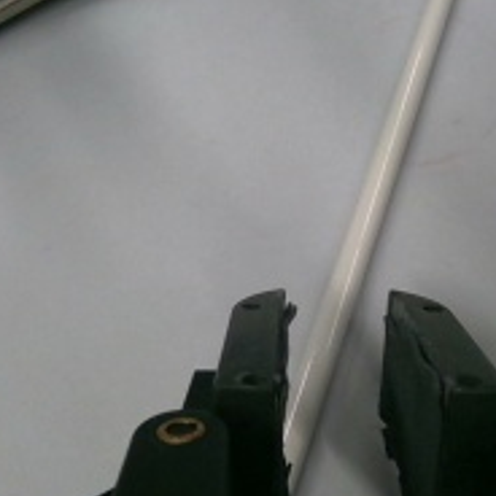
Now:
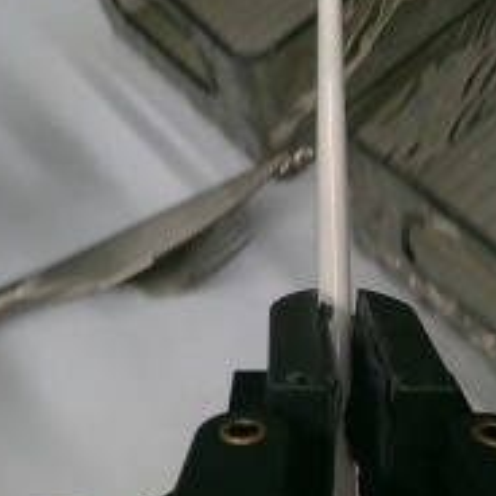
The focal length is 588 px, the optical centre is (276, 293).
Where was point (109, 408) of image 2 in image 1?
[280, 123]
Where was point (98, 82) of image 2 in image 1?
out of view
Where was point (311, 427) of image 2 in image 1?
on the gripper
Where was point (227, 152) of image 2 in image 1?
out of view
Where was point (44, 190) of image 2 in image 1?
out of view
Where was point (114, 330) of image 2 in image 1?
[288, 2]
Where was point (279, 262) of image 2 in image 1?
out of view
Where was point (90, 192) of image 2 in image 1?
out of view
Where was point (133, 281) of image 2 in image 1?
out of view
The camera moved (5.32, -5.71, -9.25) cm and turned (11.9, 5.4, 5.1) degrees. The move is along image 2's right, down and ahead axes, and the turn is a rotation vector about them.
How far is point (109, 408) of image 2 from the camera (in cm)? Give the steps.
In image 1: (280, 123)
Lens distortion: small
With the camera's turn undone = (280, 123) rotated by (-11.9, -5.4, -5.1) degrees = (216, 252)
Disparity in y = 252 − 408 = -156 px
Pixels from centre = 252 − 293 = -41 px
Depth = (focal length × move down − pixels from centre × move ahead) / disparity = (588 × (-5.71) − (-41) × (-9.25)) / (-156) = (-3357.48 − 379.25) / (-156) = -3736.73 / (-156) = 24.0 cm
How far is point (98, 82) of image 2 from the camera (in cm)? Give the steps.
In image 1: out of view, so can't triangulate
Estimated depth ≈ 31.3 cm
